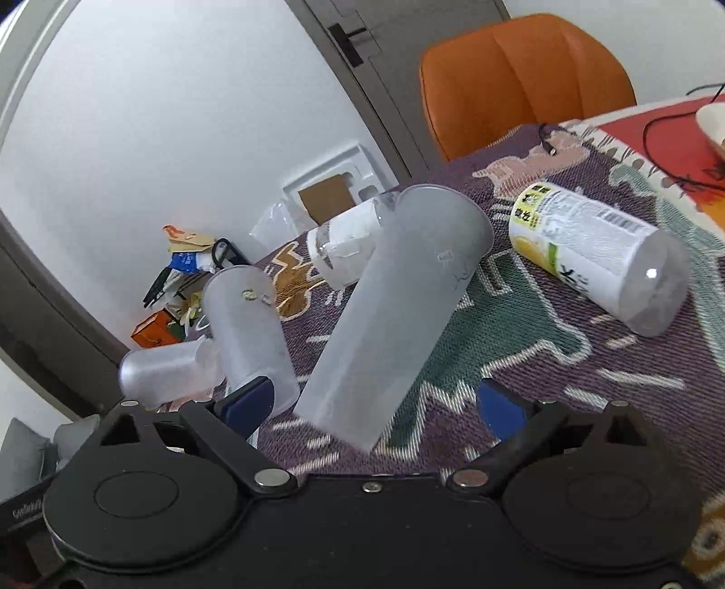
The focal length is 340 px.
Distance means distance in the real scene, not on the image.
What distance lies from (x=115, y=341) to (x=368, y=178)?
224.9cm

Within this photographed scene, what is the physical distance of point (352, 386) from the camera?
0.624 feet

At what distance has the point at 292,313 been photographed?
36.2 cm

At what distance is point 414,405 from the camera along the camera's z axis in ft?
0.702

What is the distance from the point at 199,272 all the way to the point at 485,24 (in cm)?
188.1

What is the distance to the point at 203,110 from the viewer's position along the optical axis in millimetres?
1307

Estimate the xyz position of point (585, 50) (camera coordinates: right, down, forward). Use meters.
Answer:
(0.427, -0.500, 0.431)

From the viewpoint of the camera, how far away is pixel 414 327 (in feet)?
0.672

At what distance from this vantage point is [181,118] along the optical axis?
1311 millimetres

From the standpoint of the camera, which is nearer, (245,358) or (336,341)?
(336,341)

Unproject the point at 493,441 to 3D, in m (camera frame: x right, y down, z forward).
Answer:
(0.068, 0.080, 0.170)

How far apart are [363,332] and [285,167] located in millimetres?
1556

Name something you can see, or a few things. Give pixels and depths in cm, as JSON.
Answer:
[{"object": "labelled bottle", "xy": [598, 258], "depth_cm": 15.5}]

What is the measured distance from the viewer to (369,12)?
1059 mm

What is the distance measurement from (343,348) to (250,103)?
1559 millimetres

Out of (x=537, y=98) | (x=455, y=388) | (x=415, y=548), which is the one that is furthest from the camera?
(x=537, y=98)

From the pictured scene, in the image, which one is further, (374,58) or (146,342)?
(146,342)

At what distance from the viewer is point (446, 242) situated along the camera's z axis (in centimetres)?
21.7
